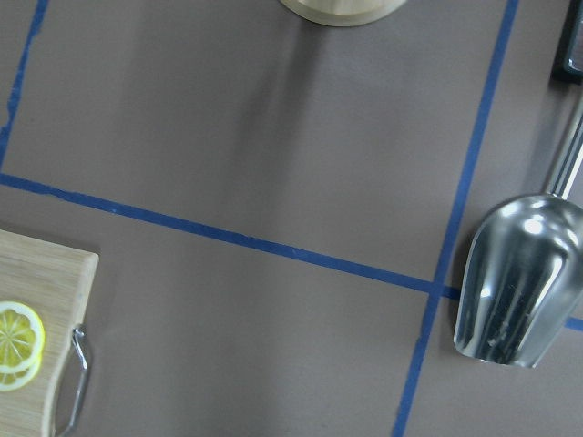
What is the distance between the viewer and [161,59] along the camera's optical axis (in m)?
0.37

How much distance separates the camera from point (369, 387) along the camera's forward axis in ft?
1.19

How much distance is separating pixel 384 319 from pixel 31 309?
296mm

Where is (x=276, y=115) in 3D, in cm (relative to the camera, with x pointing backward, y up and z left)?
(-36.8, 8.9, 1.4)

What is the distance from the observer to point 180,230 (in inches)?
14.50

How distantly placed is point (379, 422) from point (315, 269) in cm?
14.4

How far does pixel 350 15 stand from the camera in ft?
1.18

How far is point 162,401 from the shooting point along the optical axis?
367 mm

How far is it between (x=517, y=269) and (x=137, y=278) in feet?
1.03

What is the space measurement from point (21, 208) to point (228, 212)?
0.600ft

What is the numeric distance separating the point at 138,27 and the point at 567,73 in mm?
372

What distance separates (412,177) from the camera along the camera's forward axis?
0.37 meters

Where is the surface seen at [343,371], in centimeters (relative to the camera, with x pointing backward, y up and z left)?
(-36.5, -13.4, -4.4)

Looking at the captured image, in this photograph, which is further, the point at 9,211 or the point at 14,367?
the point at 9,211

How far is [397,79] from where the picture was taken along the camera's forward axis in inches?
14.45

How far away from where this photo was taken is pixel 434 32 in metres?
0.37

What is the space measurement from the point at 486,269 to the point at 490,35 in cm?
20.3

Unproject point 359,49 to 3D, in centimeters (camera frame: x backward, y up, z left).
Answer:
(-36.8, 14.7, -5.8)

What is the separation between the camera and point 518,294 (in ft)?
1.09
